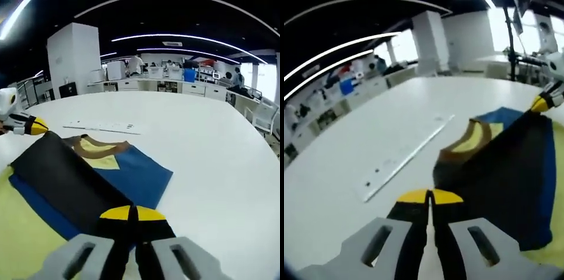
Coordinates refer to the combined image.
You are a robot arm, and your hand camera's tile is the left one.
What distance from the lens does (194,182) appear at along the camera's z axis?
0.171 m

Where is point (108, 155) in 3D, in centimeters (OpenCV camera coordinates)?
(-6.0, 2.9, 22.6)

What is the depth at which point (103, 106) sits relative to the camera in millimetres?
552

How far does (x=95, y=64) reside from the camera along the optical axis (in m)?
2.626

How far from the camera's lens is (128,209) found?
93 millimetres

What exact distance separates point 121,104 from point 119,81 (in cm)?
180.4

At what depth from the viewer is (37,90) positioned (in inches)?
167.40

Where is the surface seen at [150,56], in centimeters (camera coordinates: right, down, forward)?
(63.4, -431.3, 524.0)

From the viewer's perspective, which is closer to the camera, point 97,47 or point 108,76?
point 108,76

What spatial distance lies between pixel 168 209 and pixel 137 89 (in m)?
2.204

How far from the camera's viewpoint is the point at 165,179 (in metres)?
0.174

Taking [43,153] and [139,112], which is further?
[139,112]

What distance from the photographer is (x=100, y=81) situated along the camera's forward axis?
2.233 meters

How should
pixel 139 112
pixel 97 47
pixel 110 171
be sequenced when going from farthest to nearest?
pixel 97 47, pixel 139 112, pixel 110 171

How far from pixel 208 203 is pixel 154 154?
5.27 inches

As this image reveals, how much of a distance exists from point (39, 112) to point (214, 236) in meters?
1.128

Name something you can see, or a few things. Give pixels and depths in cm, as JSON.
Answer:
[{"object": "table", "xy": [217, 152], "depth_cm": 23.1}, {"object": "template", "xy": [68, 182], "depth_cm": 15.9}, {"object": "garment", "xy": [94, 181], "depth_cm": 15.7}]

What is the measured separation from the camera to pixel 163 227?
69 millimetres
